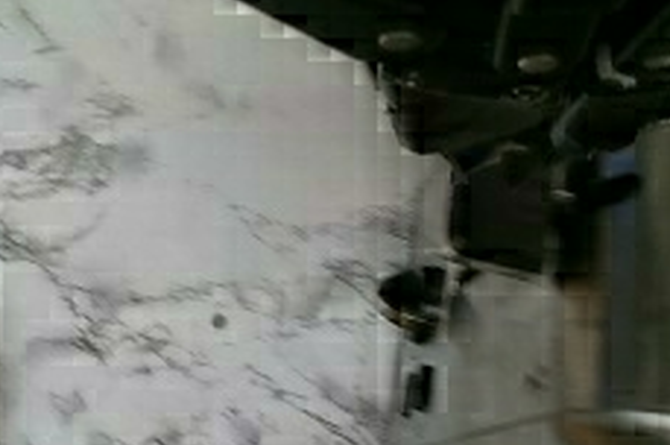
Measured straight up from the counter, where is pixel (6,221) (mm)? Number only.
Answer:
0
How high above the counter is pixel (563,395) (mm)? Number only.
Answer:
151
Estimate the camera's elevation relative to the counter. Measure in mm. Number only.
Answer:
346
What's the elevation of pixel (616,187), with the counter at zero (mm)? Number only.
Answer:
163
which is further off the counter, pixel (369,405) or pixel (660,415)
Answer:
pixel (660,415)
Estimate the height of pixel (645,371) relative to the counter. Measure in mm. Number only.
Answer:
168
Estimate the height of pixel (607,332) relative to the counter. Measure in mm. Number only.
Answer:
160
